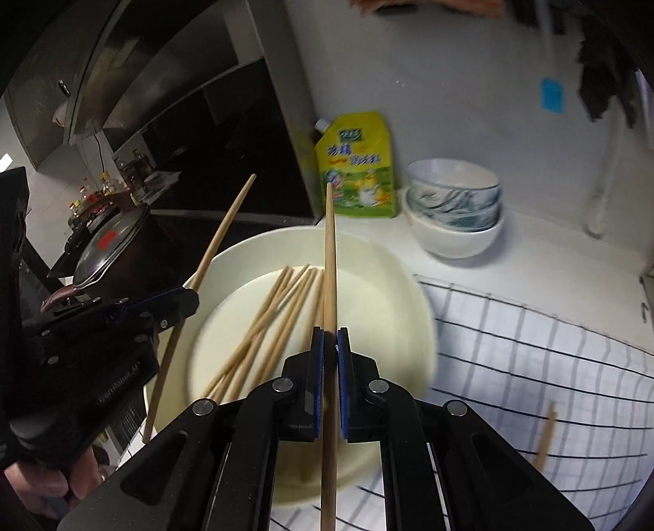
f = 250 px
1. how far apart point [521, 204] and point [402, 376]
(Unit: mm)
The distance of point [521, 204] from point [402, 376] is about 313 mm.
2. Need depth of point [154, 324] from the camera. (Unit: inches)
The distance between the lens and point [154, 324] is 4.5 in.
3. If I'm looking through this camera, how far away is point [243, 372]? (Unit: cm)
Relative to the camera, point [243, 372] sits at a depth of 24.4 cm.
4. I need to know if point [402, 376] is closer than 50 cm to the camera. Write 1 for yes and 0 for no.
1
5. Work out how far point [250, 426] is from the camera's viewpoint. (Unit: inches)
Point [250, 426] sits 2.3 in from the camera.
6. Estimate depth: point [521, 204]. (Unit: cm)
From the lens, point [521, 204] is about 28.7 cm away.
